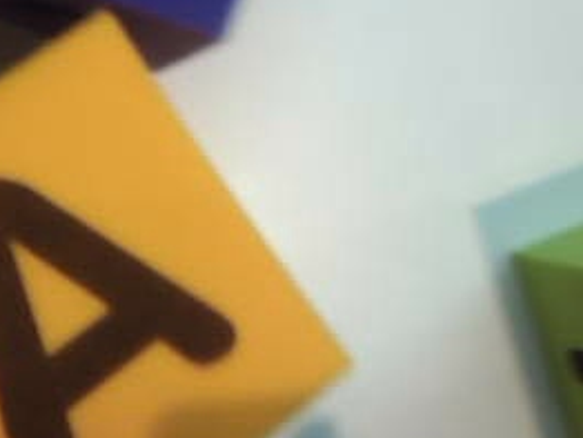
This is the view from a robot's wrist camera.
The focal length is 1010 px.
Estimate how far point 123,343 lies from point 3,165 in the physical scene. Report lengths in mm. Tell me briefly.
Answer:
Just about 21 mm.
Which of point 354,210 and the yellow block at 23,323 is the camera farther from? Tell me briefly.
Answer:
Point 354,210 is further away.
Report the point-to-point distance between the yellow block at 23,323 and point 446,132. Report lengths in mm. Tell me briefly.
Answer:
92 mm or so.
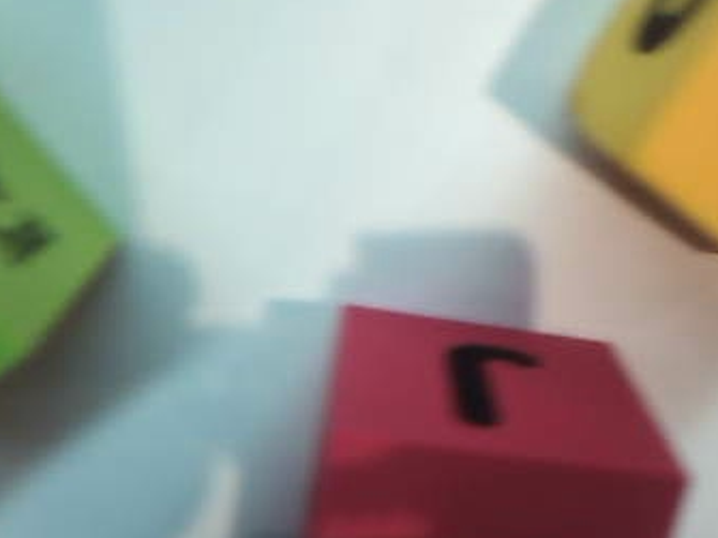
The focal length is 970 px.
Estimate how far the red block at 481,536 lies from point 264,487 in the physical scene. Report lengths in mm. Tell me briefly.
Answer:
Just about 67 mm.
Which of point 136,140 and the red block at 481,536 is the camera farther from? Tell me briefly.
Answer:
Point 136,140 is further away.
Report the point-to-point distance between point 622,191 and point 198,483. Report lengths in mm. Tell me briefly.
Answer:
93 mm or so.
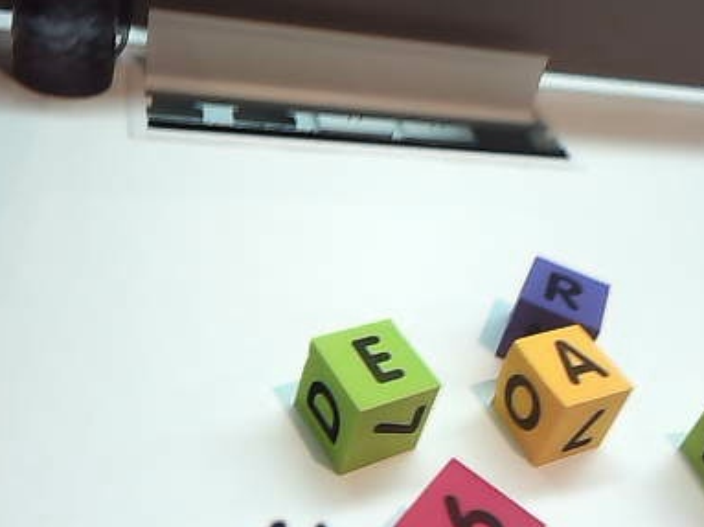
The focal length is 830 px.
Estimate how far point 357,390 lies from point 434,112 in the physical scene. Report lengths in mm. Tell me briefly.
Answer:
Just about 410 mm.
Which of point 434,112 and point 232,140 is the camera farther from? Tell me briefly.
Answer:
Point 434,112 is further away.
Report the point-to-point distance between point 175,515 and point 686,112. Report lengths in mm. Tell me briefly.
Answer:
714 mm or so.
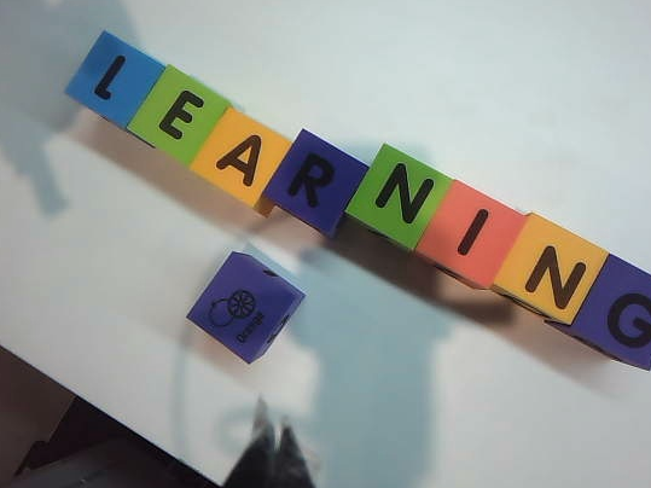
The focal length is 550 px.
Estimate how far the lone purple cube at 245,307 lies from the white tabletop at 562,58 in the physical scene. Report lengths in mm. Tell me briefly.
Answer:
Just about 286 mm.
Which of point 4,453 and the white tabletop at 562,58 is the camera farther from? Tell me briefly.
Answer:
Point 4,453 is further away.
Report the point-to-point distance between point 469,154 and point 519,383. Report lengths in mm. Tell me briefly.
Answer:
164 mm or so.
